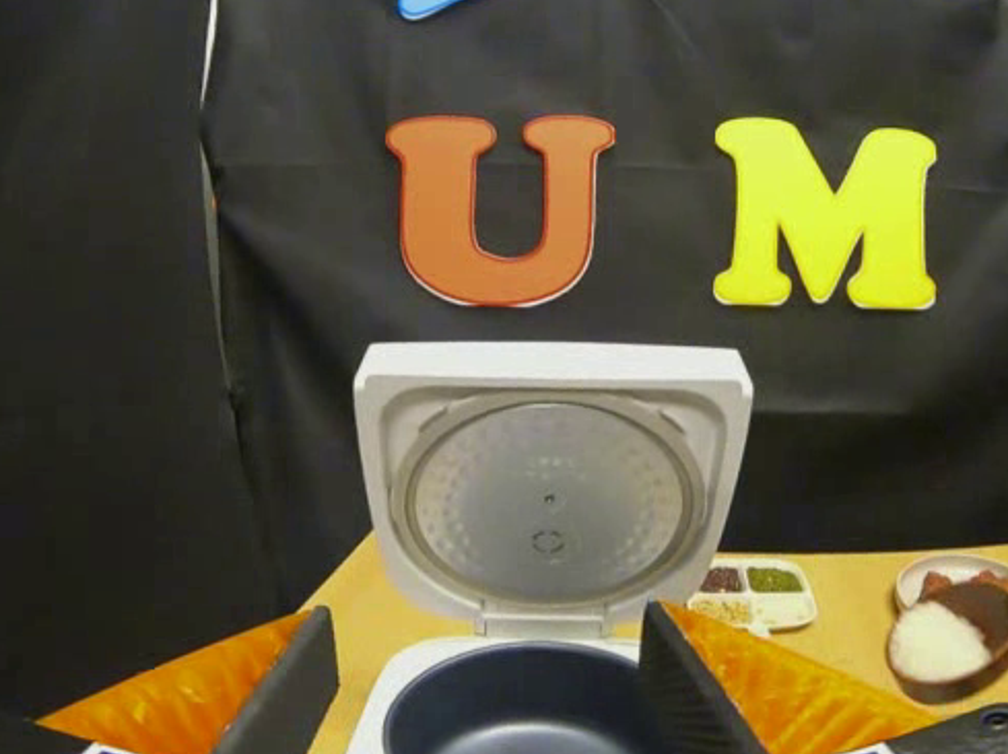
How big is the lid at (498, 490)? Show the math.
Physical span ~ 21.5 cm
Opposite edges: (367, 490), (728, 490)
Span in the image = 728 - 367 = 361 px
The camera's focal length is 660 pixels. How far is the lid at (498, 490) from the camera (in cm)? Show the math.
Depth = focal length * physical span / span in the image = 660 * 21.5 / 361 = 39.3 cm
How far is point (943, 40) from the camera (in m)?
0.711
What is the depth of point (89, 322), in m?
0.694
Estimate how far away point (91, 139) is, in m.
0.665
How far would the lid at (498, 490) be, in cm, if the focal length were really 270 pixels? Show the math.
Depth = focal length * physical span / span in the image = 270 * 21.5 / 361 = 16.1 cm
